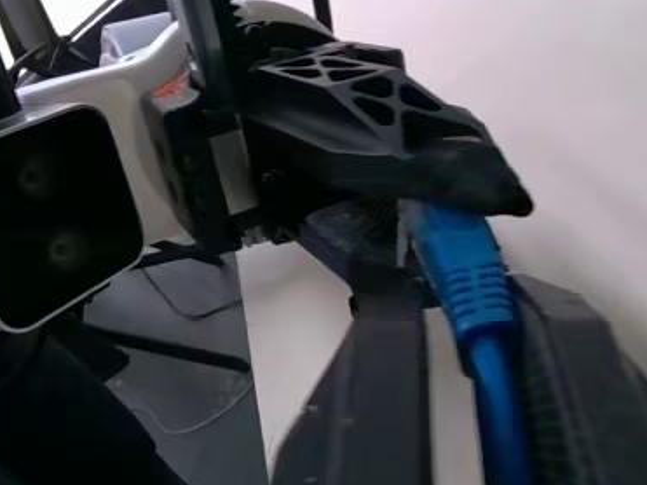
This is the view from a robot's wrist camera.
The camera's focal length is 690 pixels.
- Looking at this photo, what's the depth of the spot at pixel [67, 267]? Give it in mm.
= 170
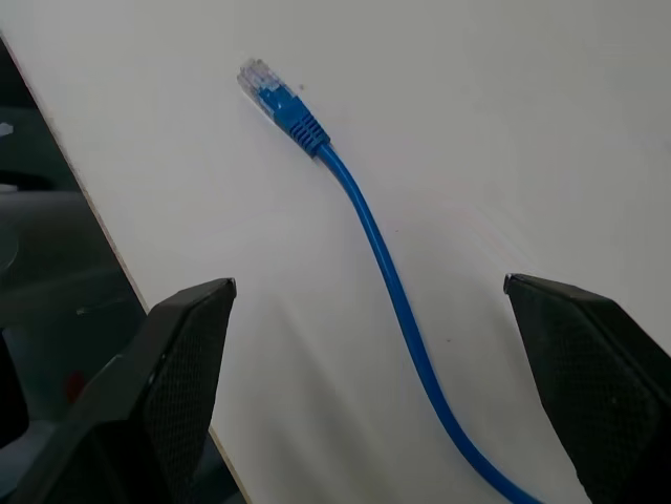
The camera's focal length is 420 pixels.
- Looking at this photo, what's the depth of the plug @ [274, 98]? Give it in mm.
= 160
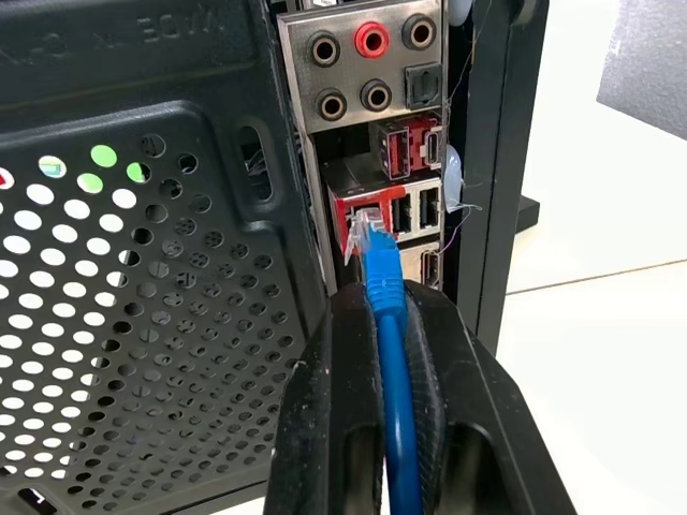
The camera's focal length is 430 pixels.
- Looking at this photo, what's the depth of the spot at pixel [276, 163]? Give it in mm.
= 116
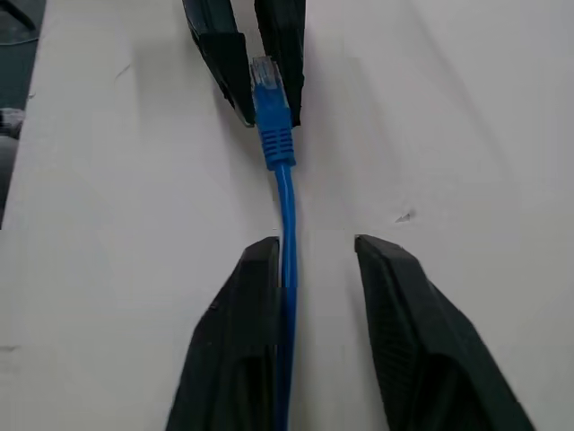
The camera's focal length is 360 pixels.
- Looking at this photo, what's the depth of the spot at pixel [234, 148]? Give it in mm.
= 162
